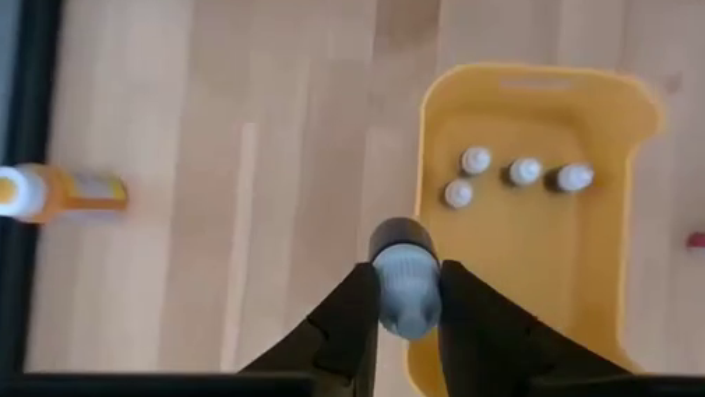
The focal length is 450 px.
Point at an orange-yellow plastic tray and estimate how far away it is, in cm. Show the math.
Location: (536, 239)
Edge pixels: (417, 198), (627, 221)
Apparent span = √((627 - 417)² + (221 - 198)²) = 211 px
True span ≈ 14.2 cm
Distance from the camera = focal length · true span / apparent span = 450 · 14.2 / 211 = 30.3 cm
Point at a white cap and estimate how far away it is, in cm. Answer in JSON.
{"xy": [478, 155], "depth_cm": 30.5}
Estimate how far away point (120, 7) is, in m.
0.344
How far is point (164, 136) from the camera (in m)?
0.340
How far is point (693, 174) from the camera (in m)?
0.340
